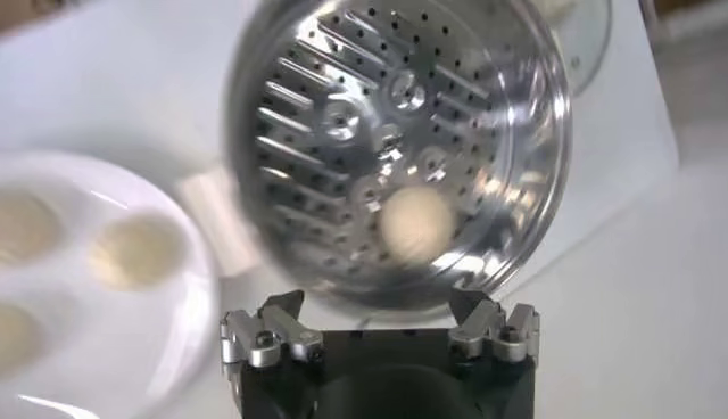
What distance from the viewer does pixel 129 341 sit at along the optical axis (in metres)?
0.43

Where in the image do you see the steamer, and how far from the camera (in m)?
(342, 104), 0.336 m

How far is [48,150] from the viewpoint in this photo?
38.8cm

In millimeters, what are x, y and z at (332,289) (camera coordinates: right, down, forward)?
(-28, 61, 311)

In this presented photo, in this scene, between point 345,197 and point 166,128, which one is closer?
point 345,197

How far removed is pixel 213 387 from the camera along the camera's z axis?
1.575ft

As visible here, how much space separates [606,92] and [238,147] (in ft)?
1.98

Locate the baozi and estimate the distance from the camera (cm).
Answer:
[415,223], 33.6 cm

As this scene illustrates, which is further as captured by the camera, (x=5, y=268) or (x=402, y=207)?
(x=5, y=268)

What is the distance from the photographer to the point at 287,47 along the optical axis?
0.32 m

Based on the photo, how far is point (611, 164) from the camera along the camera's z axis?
641mm

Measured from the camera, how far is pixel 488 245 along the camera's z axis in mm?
359

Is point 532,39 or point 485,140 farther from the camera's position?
point 485,140

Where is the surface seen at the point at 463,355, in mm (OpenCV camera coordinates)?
(39, 56, 150)

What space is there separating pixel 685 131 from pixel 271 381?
33.46 inches

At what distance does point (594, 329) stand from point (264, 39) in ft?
1.72

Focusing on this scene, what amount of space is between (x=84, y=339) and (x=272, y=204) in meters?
0.30

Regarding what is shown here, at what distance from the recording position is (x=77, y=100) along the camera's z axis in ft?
1.31

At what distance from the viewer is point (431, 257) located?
1.141 feet
